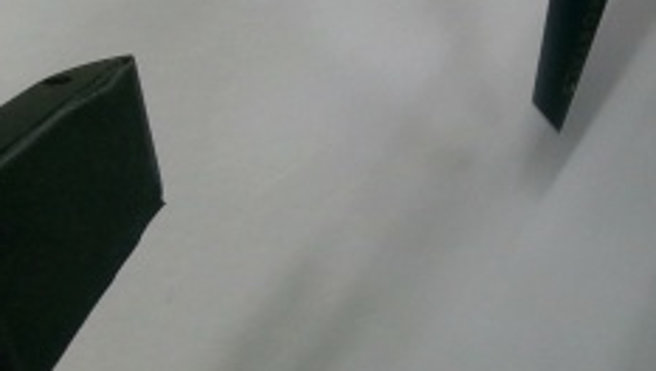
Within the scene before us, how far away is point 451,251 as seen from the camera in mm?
164

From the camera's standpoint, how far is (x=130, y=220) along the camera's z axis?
0.268ft

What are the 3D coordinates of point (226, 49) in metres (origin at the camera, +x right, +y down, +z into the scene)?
(-0.029, -0.041, 0.185)

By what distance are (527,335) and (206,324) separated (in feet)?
0.269

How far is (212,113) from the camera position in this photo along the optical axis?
17.8 cm

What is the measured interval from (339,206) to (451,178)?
1.28 inches

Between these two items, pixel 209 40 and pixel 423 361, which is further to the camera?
pixel 209 40

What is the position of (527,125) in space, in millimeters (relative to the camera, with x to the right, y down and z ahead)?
(59, -18, 175)

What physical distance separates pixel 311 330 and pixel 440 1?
0.351ft

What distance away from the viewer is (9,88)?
182 mm

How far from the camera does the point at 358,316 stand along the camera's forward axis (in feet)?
0.526

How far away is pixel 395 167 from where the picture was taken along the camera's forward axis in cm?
17.2

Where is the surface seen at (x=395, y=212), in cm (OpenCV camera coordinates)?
(1.9, 0.7, 16.8)

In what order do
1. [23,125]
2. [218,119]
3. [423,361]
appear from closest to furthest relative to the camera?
[23,125] < [423,361] < [218,119]

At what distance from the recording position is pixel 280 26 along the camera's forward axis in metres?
0.187

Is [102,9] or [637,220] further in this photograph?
[102,9]

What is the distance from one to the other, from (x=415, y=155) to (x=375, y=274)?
35 mm

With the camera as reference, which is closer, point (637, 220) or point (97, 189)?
point (97, 189)

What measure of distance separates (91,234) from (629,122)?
0.512 ft

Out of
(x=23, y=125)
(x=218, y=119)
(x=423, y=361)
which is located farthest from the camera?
(x=218, y=119)

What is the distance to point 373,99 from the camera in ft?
0.586

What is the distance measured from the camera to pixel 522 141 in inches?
6.82

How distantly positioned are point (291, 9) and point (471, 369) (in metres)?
0.117
